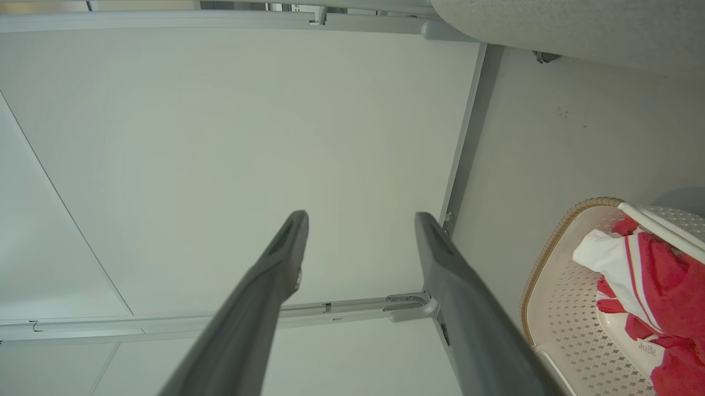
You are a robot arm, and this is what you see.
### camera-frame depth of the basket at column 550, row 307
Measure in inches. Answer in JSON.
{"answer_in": 17.8}

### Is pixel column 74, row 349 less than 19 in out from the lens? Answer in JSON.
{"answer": false}

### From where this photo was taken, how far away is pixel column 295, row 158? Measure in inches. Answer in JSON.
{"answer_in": 30.5}

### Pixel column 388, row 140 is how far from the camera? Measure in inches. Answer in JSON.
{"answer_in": 30.6}

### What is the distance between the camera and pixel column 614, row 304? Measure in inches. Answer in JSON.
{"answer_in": 15.9}

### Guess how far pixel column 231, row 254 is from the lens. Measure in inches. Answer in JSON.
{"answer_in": 36.5}

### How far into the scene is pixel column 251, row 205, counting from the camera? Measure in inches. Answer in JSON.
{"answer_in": 33.0}

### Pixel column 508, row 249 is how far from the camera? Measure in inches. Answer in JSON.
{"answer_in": 28.3}

